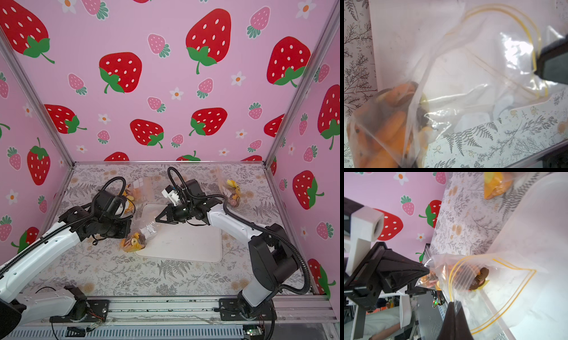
The front-to-back separation from the spot at x=392, y=7 back to the spot at x=478, y=138 is 12 centimeters.
The camera is separated from the spot at x=378, y=36 by 20 centimeters.
Relative to the camera, the spot at x=439, y=2 sits at a depth of 25 centimeters.
Relative to the camera, the spot at x=560, y=135 sits at a depth of 46 centimeters.
The spot at x=529, y=137 has a depth from the camera of 40 centimeters.
The spot at x=398, y=82 appears at a camera distance of 23 centimeters.
The spot at x=529, y=137 and the spot at x=560, y=135 are 10 centimeters apart.
